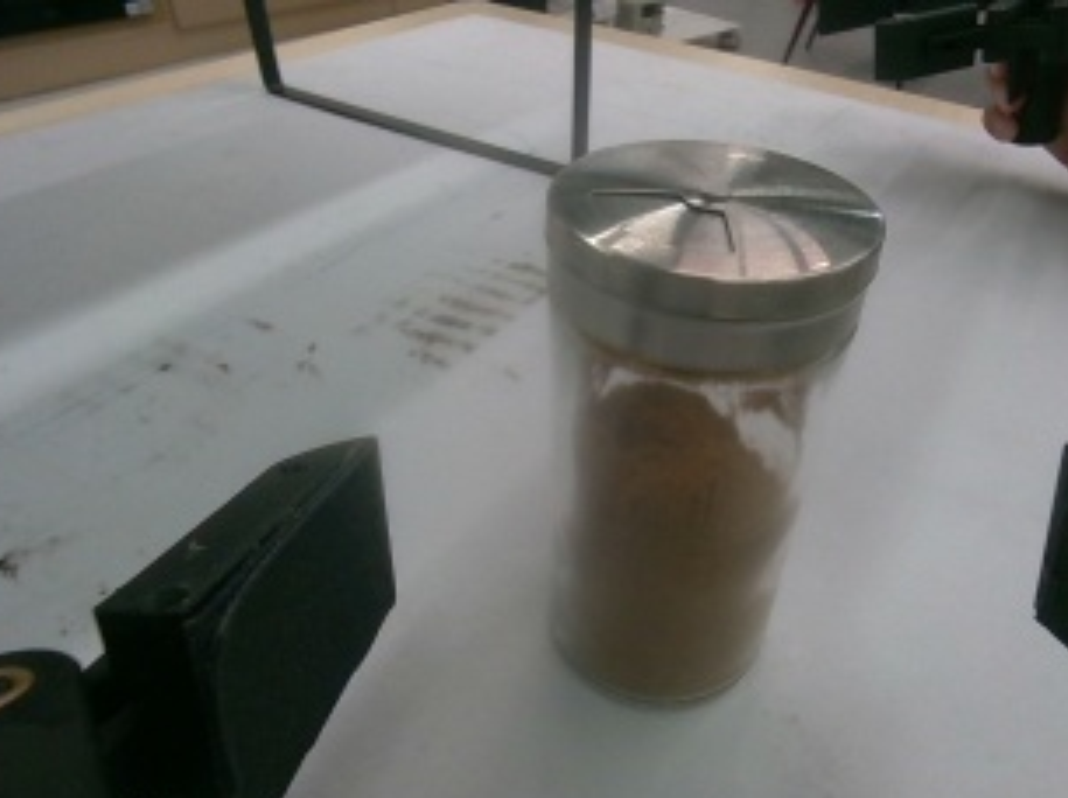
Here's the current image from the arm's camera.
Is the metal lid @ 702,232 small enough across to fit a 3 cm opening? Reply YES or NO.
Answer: NO.
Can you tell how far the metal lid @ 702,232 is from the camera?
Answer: 101 mm.
